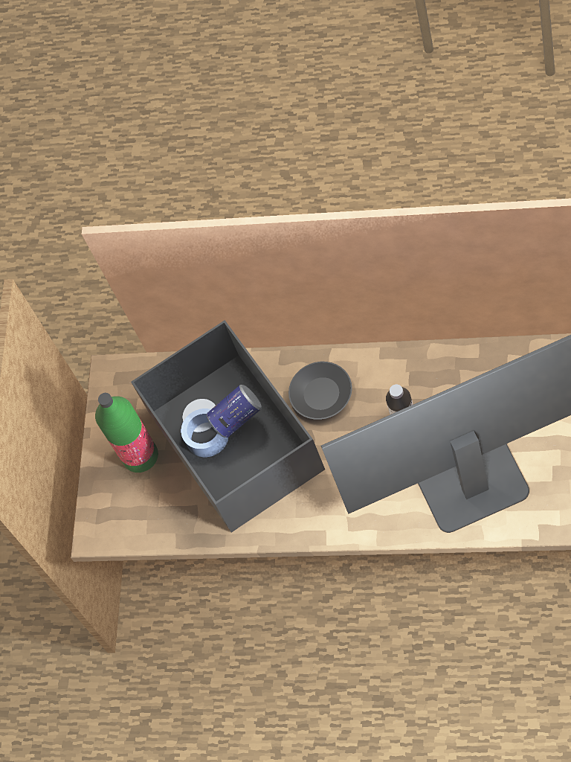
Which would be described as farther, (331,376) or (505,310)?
(505,310)

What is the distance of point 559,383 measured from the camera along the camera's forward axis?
3.768 m

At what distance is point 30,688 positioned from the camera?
4763 mm

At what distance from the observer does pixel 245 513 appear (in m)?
4.069

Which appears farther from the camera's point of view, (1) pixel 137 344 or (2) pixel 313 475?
(1) pixel 137 344

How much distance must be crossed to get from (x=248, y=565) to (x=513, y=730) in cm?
83.4

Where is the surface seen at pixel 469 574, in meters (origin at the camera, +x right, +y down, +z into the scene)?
(0.480, 0.505, 4.681)

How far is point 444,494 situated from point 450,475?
47 mm

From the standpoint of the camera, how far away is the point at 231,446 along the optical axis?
165.19 inches

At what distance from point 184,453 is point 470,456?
0.733m

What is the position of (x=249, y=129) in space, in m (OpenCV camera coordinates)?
(-0.109, -0.759, 5.432)

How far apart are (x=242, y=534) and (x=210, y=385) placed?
0.393 meters

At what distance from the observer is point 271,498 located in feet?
13.415

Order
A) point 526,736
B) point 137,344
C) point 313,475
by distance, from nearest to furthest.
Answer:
point 313,475, point 526,736, point 137,344

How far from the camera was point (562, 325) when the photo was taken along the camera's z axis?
469.2 cm

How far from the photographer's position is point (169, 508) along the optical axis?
4158 millimetres

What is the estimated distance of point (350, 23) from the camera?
5539mm
